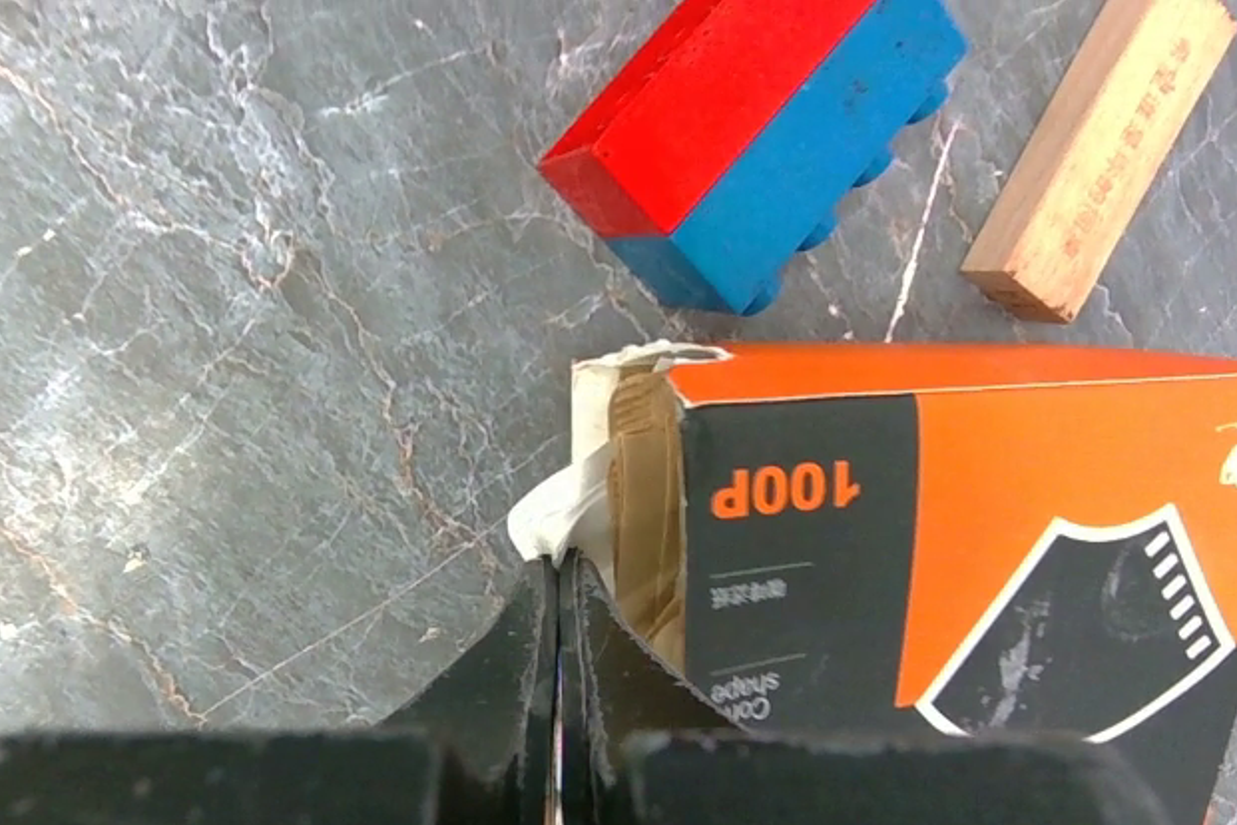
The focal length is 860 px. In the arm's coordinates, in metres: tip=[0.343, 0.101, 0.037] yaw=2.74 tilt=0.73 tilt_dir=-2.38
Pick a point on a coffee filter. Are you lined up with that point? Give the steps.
Coffee filter: pixel (566, 507)
Spot straight below the gripper: (511, 527)
Error right in the picture ≈ 0.002 m
Error up in the picture ≈ 0.012 m
Picture right, in the arm's axes = (cos(yaw), sin(yaw)) = (cos(2.74), sin(2.74)) = (-0.920, 0.391)
Picture up, in the arm's axes = (-sin(yaw), cos(yaw)) = (-0.391, -0.920)
Move = error right × picture right + error up × picture up = 0.002 × (-0.920, 0.391) + 0.012 × (-0.391, -0.920) = (-0.007, -0.010) m
Goal = tip + move = (0.343, 0.101) + (-0.007, -0.010) = (0.336, 0.091) m
Length of the move = √((-0.007)² + (-0.010)²) = 0.012 m
Lined up (within 0.02 m)? 0.012 < 0.02, so yes
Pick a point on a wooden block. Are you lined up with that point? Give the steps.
Wooden block: pixel (1100, 158)
Spot straight below the gripper: (511, 527)
Error right in the picture ≈ 0.128 m
Error up in the picture ≈ 0.076 m
Picture right, in the arm's axes = (cos(yaw), sin(yaw)) = (cos(2.74), sin(2.74)) = (-0.920, 0.391)
Picture up, in the arm's axes = (-sin(yaw), cos(yaw)) = (-0.391, -0.920)
Move = error right × picture right + error up × picture up = 0.128 × (-0.920, 0.391) + 0.076 × (-0.391, -0.920) = (-0.147, -0.020) m
Goal = tip + move = (0.343, 0.101) + (-0.147, -0.020) = (0.196, 0.081) m
Length of the move = √((-0.147)² + (-0.020)²) = 0.148 m
Lined up (within 0.02 m)? 0.148 ≥ 0.02, so no
